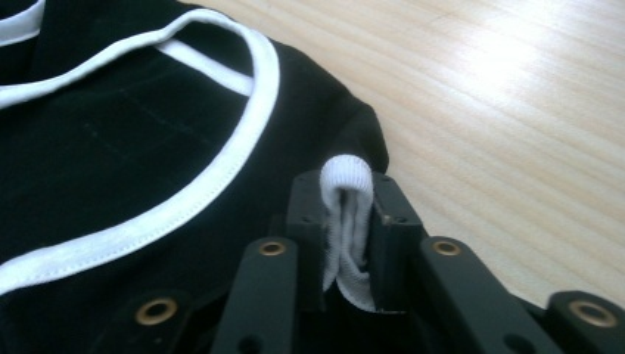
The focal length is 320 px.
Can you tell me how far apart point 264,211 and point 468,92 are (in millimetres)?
109

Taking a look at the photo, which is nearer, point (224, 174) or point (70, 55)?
point (224, 174)

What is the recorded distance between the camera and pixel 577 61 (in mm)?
150

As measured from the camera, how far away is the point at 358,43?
16.6 cm

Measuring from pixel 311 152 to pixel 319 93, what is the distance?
3.0 centimetres

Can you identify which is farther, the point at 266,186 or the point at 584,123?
the point at 584,123

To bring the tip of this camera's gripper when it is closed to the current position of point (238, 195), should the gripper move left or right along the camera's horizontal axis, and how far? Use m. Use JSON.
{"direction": "left", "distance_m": 0.033}

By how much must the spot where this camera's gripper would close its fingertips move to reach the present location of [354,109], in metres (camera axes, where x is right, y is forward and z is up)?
(0.007, 0.010, 0.032)

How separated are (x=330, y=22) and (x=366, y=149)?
0.102 m

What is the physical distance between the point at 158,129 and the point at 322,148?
76 mm

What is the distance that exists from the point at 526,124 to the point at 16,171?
0.690 ft

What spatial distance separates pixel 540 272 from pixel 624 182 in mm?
52

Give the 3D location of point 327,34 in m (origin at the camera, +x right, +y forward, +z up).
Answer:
(0.009, 0.171, 0.076)

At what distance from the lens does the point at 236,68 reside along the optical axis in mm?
157

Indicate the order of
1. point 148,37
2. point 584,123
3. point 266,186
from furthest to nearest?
point 148,37 > point 584,123 > point 266,186

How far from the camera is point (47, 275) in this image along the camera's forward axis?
0.298 feet

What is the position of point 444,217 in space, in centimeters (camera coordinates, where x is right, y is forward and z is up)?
(4.8, 11.7, -1.5)

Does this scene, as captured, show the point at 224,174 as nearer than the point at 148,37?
Yes

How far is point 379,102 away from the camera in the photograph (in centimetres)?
14.5

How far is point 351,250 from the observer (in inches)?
3.48

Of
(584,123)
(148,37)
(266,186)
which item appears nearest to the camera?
(266,186)

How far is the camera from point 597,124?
132 mm

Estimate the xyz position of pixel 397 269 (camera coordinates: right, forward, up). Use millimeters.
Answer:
(20, 75, -22)

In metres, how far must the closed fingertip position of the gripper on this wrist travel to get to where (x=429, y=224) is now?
0.036

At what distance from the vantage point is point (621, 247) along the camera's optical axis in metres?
0.108

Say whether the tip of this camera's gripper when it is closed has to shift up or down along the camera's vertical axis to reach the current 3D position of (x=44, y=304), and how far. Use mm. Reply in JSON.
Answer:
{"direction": "down", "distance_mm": 29}

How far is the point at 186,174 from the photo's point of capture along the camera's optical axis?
11.7 centimetres
